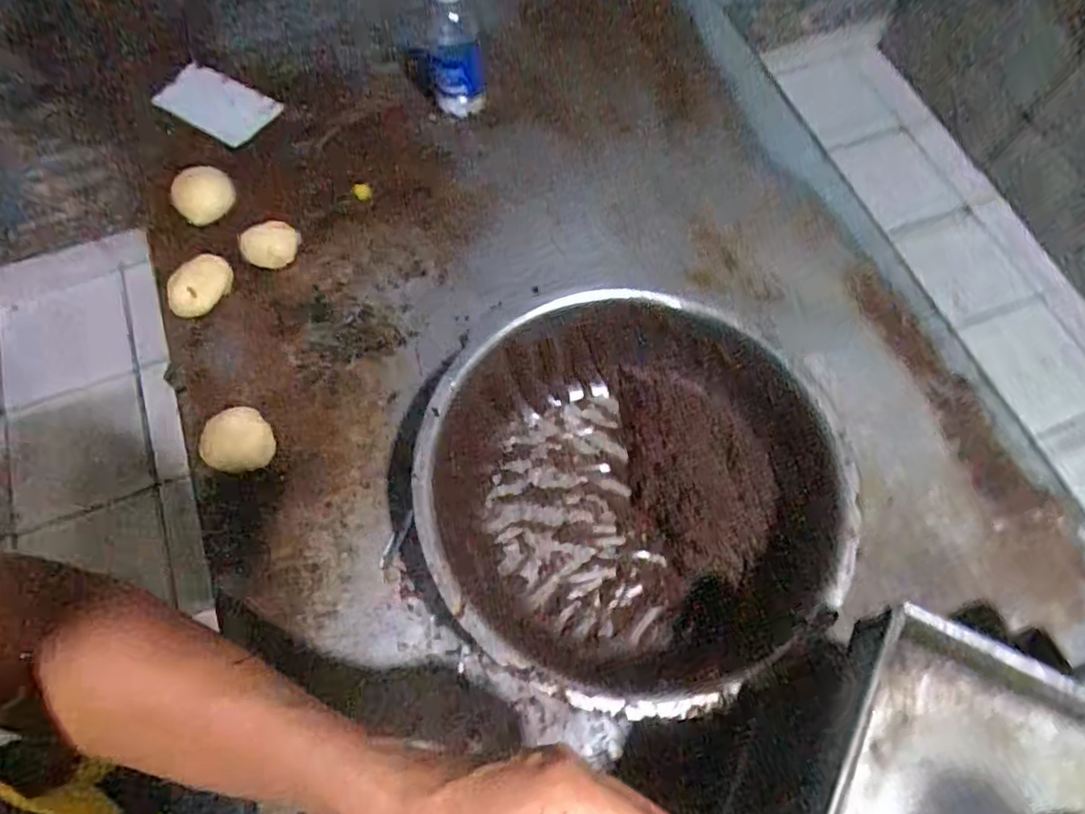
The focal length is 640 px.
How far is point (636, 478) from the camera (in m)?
0.506
